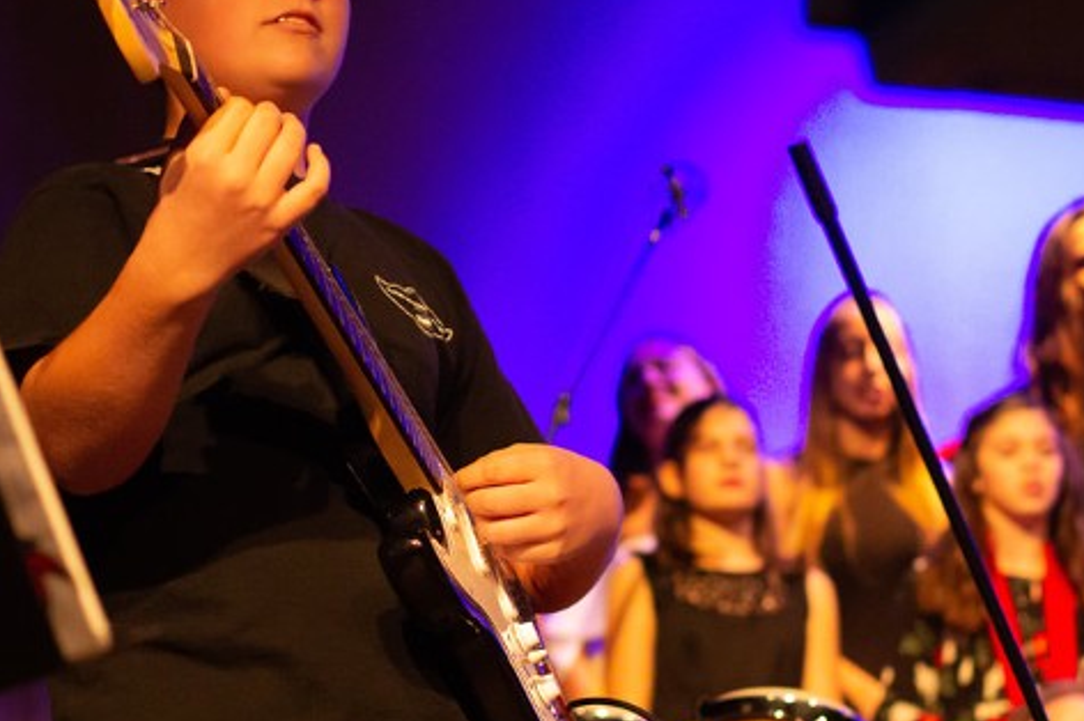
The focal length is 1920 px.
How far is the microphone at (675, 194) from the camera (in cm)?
552.0
